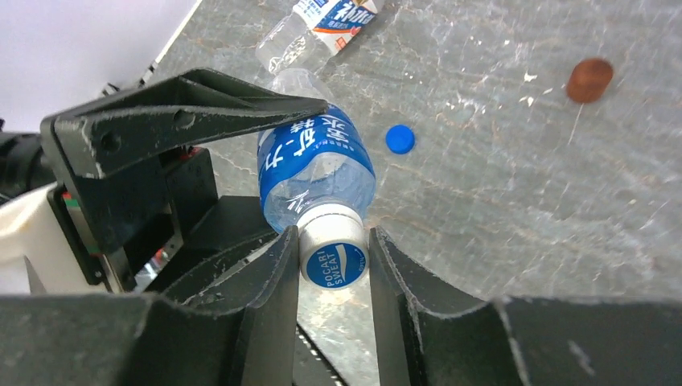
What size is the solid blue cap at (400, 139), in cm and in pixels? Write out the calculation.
Real size ≈ 3.0 cm
Edge pixels: (385, 139), (414, 139)
Size in the image = 414 − 385 = 29 px
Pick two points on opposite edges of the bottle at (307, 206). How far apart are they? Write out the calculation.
Real size ≈ 5.9 cm
Edge pixels: (269, 223), (375, 179)
Size in the image = √((375 − 269)² + (223 − 179)²) = 115 px
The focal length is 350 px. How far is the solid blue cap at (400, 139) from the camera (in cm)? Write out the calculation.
Depth = focal length × real size / size in the image = 350 × 3.0 / 29 = 36.2 cm
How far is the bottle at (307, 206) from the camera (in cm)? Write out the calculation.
Depth = focal length × real size / size in the image = 350 × 5.9 / 115 = 18.0 cm
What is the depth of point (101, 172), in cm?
12.6
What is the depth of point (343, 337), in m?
0.361
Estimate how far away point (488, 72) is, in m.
0.354
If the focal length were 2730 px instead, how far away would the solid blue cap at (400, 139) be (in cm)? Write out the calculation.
Depth = focal length × real size / size in the image = 2730 × 3.0 / 29 = 282.4 cm
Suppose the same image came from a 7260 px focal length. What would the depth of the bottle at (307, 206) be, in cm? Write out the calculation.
Depth = focal length × real size / size in the image = 7260 × 5.9 / 115 = 372.5 cm
